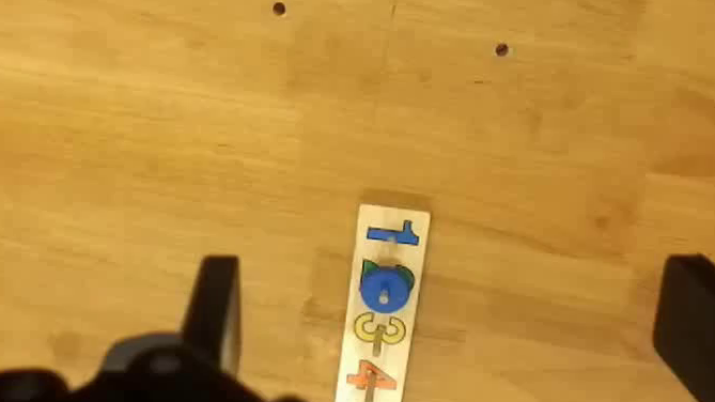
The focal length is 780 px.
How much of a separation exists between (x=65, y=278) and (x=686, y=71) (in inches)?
19.85

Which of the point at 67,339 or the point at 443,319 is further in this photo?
the point at 67,339

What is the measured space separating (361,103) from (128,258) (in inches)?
9.21

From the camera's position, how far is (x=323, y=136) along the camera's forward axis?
0.585 m

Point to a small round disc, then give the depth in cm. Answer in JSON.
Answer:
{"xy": [370, 290], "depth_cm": 62.1}

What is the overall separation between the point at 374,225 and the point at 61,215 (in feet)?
0.840

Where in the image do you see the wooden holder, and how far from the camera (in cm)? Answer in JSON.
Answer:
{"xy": [391, 352], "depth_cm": 64.0}

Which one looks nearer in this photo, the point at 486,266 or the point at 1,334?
the point at 486,266

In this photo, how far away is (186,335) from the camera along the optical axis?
0.124 meters

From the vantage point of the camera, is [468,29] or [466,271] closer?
[468,29]

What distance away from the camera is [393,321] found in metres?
0.630

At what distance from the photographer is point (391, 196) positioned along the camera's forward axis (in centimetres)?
59.6

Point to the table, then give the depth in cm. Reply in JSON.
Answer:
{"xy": [57, 183], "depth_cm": 61.9}

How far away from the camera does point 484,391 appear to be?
0.649 meters

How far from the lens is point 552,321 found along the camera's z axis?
62.1 centimetres

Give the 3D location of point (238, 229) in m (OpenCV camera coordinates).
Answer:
(-0.095, 0.023, 0.618)

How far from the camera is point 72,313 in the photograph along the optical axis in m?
0.661

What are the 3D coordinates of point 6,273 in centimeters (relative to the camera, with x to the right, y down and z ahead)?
(-29.9, 6.2, 65.3)

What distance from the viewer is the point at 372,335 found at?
636 millimetres

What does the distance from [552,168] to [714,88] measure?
0.118m
